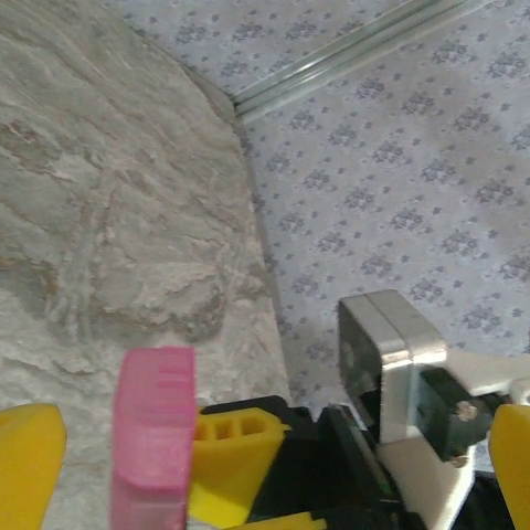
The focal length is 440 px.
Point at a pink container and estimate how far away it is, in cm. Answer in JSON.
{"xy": [156, 411], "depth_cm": 11.8}
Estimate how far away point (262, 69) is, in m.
0.758
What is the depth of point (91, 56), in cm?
49.1
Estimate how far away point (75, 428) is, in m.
0.357
